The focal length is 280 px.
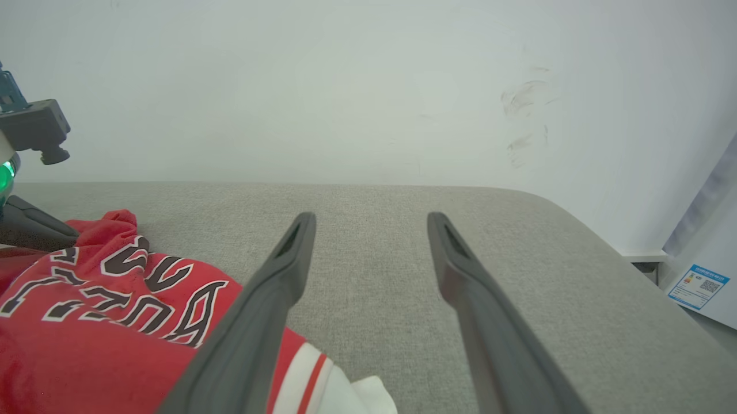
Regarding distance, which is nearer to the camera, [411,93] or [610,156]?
[411,93]

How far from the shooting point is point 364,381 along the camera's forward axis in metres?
0.174

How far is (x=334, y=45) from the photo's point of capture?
0.492 metres

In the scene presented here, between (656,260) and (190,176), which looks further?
(656,260)

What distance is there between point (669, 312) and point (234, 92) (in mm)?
679

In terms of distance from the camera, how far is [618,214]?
0.693 meters

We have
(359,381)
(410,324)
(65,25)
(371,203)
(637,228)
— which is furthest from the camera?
(637,228)

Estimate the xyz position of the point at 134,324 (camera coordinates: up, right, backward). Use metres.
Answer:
(-0.078, -0.152, -0.176)

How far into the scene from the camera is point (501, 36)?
0.493 metres

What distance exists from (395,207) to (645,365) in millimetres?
269

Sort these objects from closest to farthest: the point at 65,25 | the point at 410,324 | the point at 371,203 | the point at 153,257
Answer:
the point at 410,324 → the point at 153,257 → the point at 371,203 → the point at 65,25

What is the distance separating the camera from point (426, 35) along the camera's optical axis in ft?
1.605

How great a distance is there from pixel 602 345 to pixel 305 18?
578 mm

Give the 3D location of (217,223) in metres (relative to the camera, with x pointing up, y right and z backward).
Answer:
(-0.021, -0.167, -0.310)

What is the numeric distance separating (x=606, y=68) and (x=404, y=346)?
649 millimetres

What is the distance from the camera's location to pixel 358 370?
0.184 metres

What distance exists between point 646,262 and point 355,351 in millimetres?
1003

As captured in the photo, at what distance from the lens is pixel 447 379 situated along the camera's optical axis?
18.3 centimetres

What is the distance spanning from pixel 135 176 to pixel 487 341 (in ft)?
2.520

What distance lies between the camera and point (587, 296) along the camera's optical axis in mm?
254

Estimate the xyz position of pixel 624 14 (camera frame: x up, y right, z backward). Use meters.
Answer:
(0.342, 0.461, -0.476)

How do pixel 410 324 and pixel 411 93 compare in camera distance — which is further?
pixel 411 93

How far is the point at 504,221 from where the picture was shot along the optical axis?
1.171ft
